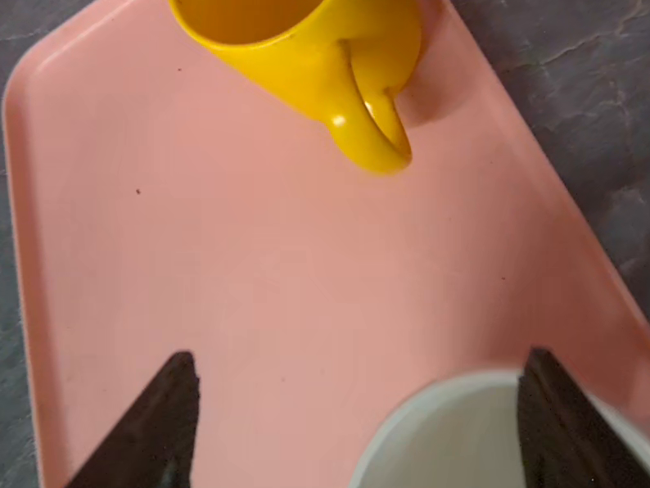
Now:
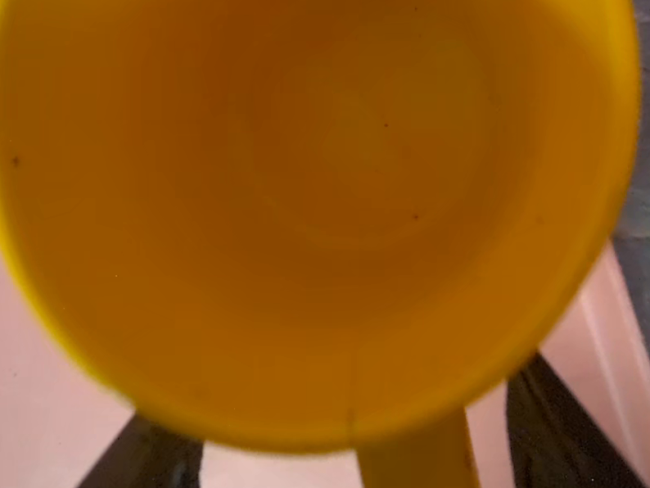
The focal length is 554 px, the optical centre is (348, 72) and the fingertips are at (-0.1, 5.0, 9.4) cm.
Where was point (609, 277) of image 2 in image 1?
[500, 89]
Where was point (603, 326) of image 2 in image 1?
[501, 113]
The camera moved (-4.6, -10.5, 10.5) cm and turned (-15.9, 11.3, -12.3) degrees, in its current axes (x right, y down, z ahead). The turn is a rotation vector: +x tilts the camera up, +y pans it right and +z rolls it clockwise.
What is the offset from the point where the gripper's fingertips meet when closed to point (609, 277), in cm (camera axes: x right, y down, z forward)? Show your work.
Match in image 1: (500, 89)
Lens distortion: small
Without the rotation = (500, 89) rotated by (15.9, -11.3, 12.3) degrees = (399, -44)
Disparity in y = -44 - 277 = -321 px
Pixels from centre = -44 - 72 = -116 px
Depth = (focal length * move down - pixels from centre * move ahead) / disparity = (554 * (-10.5) - (-116) * 10.5) / (-321) = (-5817 - (-1218)) / (-321) = -4599 / (-321) = 14.3 cm
Right of the camera: about 6.7 cm
Down from the camera: about 5.0 cm
Offset = (right, down, depth) - fingertips = (6.7, 5.0, 14.3) - (-0.1, 5.0, 9.4) = (6.8, 0.0, 4.9) cm
Would closing now pinch that exact spot? no
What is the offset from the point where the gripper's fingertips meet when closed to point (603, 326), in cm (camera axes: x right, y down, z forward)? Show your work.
Match in image 1: (501, 113)
Lens distortion: small
Without the rotation = (501, 113) rotated by (15.9, -11.3, 12.3) degrees = (394, -21)
Disparity in y = -21 - 326 = -347 px
Pixels from centre = -21 - 72 = -93 px
Depth = (focal length * move down - pixels from centre * move ahead) / disparity = (554 * (-10.5) - (-93) * 10.5) / (-347) = (-5817 - (-976.5)) / (-347) = -4840.5 / (-347) = 13.9 cm
Right of the camera: about 6.4 cm
Down from the camera: about 6.0 cm
Offset = (right, down, depth) - fingertips = (6.4, 6.0, 13.9) - (-0.1, 5.0, 9.4) = (6.5, 1.0, 4.5) cm
Would closing now pinch that exact spot? no
